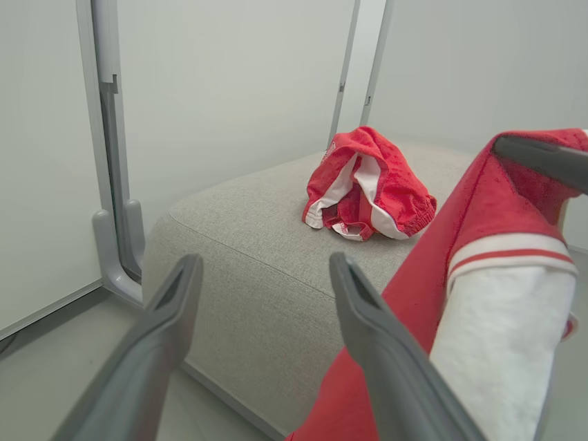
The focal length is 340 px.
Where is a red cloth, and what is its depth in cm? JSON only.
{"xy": [367, 192], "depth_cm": 39.1}
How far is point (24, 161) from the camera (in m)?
0.537
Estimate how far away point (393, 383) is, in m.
0.062
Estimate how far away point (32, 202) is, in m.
0.569
